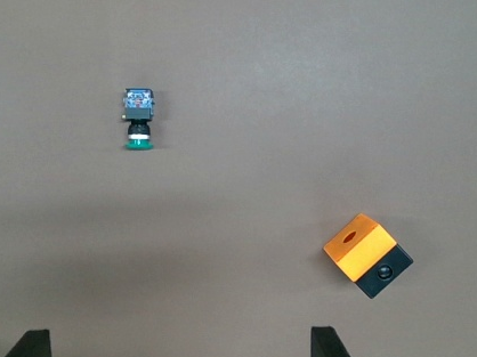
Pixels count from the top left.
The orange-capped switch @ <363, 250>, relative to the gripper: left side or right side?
right

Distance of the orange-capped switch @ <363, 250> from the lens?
539 mm

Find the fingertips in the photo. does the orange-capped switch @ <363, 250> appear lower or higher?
higher

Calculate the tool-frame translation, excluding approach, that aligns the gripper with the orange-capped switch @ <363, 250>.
right 201 mm, down 75 mm

